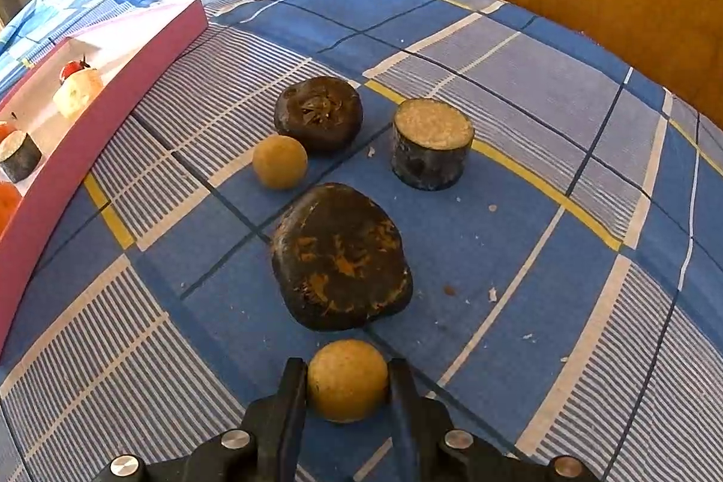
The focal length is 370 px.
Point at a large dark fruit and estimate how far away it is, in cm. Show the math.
Position in the image: (342, 257)
Edges: (312, 186), (363, 326)
Apparent span = sqrt((363 - 312)^2 + (326 - 186)^2) = 149 px
True span ≈ 4.9 cm
Depth = focal length * true span / apparent span = 370 * 4.9 / 149 = 12.2 cm
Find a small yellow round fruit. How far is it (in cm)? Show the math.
Position in the image: (348, 380)
Edges: (348, 338), (348, 423)
Apparent span = 423 - 338 = 85 px
True span ≈ 2.6 cm
Depth = focal length * true span / apparent span = 370 * 2.6 / 85 = 11.3 cm
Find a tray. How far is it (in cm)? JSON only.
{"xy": [54, 176], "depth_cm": 14.4}
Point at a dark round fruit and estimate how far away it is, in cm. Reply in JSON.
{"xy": [318, 105], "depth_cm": 15.5}
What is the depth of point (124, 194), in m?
0.163
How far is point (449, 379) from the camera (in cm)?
12.1
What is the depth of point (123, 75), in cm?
17.2
